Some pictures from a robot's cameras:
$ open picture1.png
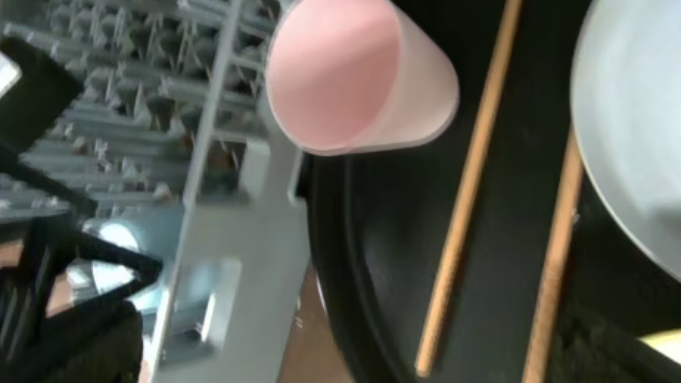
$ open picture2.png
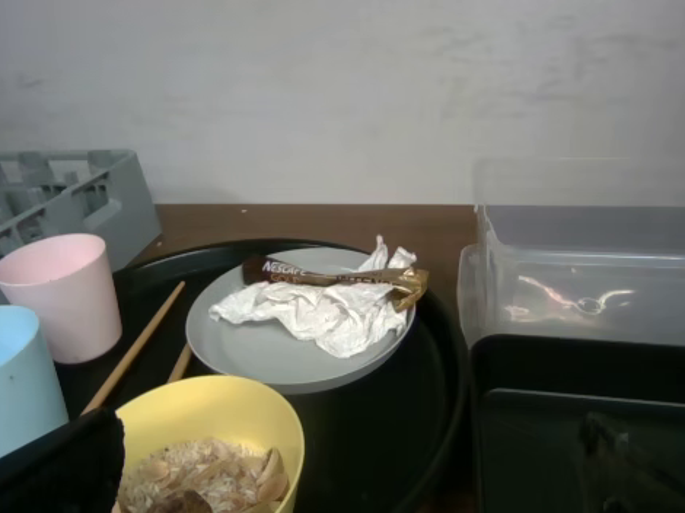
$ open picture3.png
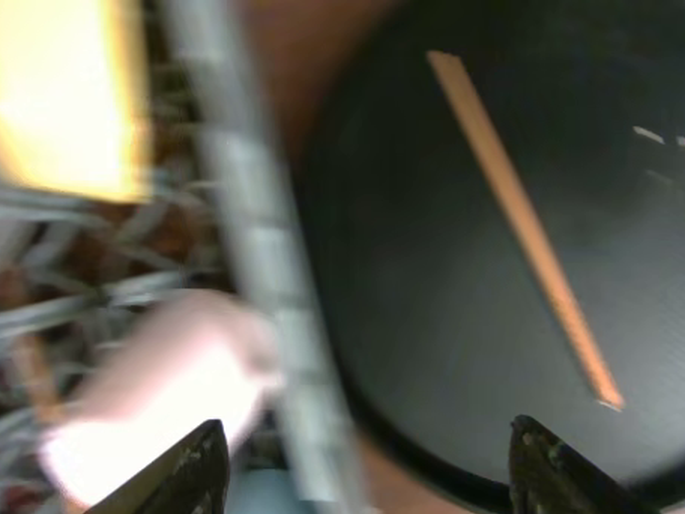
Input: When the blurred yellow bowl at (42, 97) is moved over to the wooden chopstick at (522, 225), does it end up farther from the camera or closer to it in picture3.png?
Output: farther
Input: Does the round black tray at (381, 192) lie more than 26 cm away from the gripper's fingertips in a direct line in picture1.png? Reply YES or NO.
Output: NO
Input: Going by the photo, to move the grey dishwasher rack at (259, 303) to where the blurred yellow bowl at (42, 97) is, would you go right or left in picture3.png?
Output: left
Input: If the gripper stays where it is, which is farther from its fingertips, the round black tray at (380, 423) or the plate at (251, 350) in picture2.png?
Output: plate
